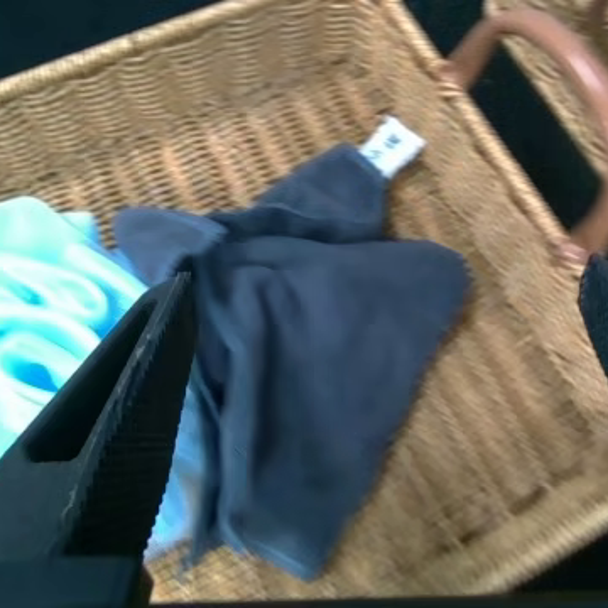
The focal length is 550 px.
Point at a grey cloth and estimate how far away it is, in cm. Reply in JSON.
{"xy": [330, 303], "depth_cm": 24.7}
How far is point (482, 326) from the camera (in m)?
0.29
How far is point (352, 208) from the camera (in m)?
0.28
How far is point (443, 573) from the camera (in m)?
0.24
